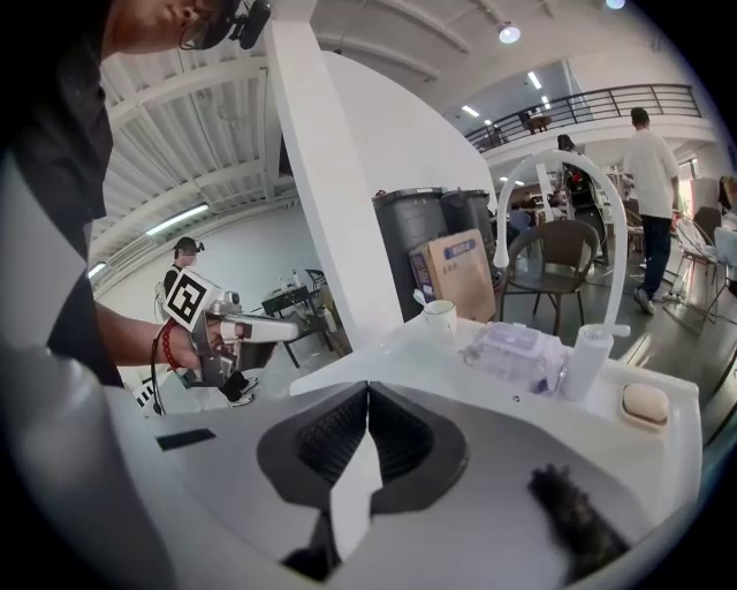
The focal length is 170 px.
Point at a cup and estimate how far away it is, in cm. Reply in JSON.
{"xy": [439, 320], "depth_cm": 38.4}
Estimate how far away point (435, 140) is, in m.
2.08
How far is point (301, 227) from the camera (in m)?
3.71
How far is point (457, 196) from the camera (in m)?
1.34
